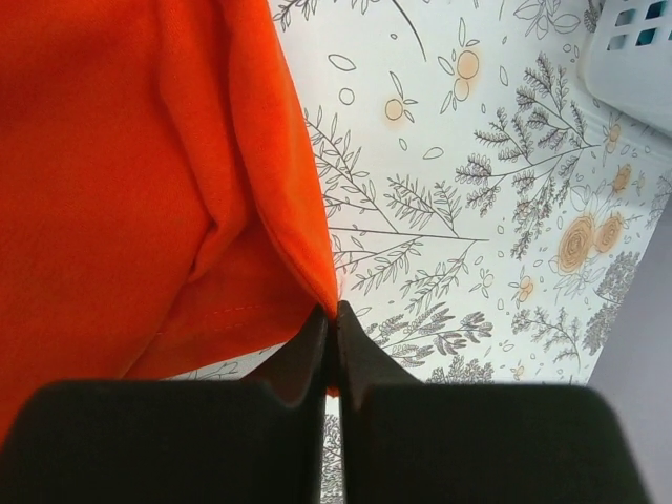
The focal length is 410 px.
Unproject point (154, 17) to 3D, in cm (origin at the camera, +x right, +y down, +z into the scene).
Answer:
(-4.7, -6.2, 10.5)

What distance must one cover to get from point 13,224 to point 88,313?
0.095ft

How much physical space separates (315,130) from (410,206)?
2.25 inches

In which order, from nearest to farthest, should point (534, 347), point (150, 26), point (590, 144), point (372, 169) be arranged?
1. point (150, 26)
2. point (372, 169)
3. point (590, 144)
4. point (534, 347)

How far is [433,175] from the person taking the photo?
0.596 feet

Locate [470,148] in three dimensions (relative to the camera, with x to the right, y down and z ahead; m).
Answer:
(0.062, -0.050, 0.189)

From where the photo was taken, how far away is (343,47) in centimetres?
14.1

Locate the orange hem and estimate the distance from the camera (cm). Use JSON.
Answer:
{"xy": [300, 226], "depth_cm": 12.5}

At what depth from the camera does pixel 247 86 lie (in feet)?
0.370

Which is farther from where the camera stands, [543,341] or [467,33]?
[543,341]

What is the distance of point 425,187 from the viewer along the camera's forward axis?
18.1 cm

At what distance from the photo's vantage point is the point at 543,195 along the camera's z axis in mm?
231

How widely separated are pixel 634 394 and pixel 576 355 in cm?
8.7

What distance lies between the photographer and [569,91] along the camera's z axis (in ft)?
0.702

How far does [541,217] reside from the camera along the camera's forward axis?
0.236 m

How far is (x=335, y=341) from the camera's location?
11.0cm

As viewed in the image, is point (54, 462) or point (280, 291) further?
point (280, 291)

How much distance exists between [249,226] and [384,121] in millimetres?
69
